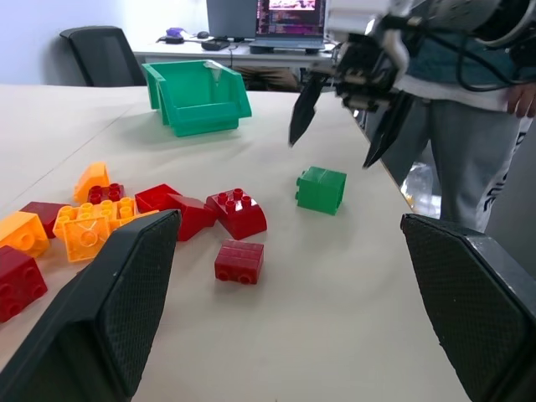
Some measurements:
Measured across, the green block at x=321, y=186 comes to 4cm.
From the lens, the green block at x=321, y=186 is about 31cm away.
